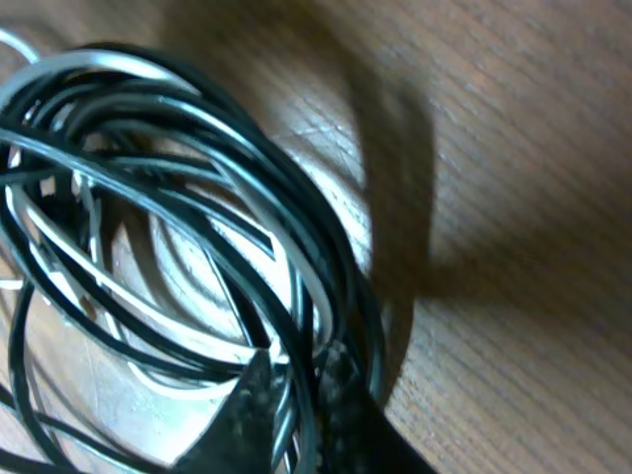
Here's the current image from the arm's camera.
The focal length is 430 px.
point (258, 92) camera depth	11.7 centimetres
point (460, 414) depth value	11.8 centimetres
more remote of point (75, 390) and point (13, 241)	Point (75, 390)
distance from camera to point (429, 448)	12.3 centimetres
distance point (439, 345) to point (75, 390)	15.1 centimetres
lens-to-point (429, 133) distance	10.4 centimetres
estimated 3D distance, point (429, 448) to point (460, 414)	1.5 centimetres
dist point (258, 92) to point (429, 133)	4.7 centimetres
